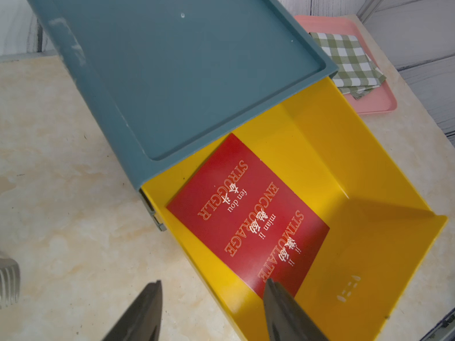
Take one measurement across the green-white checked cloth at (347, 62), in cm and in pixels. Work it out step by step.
Real span ≈ 18.7 cm
Edge pixels: (325, 33), (369, 92)
Apparent span = sqrt((369 - 325)^2 + (92 - 33)^2) = 74 px
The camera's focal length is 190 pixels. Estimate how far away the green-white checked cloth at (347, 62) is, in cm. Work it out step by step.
Depth = focal length * real span / apparent span = 190 * 18.7 / 74 = 48.0 cm
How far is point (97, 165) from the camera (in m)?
0.33
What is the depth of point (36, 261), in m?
0.27
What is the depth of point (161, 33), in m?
0.15
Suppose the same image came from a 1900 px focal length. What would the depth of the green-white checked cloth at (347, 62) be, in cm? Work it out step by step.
Depth = focal length * real span / apparent span = 1900 * 18.7 / 74 = 480.1 cm
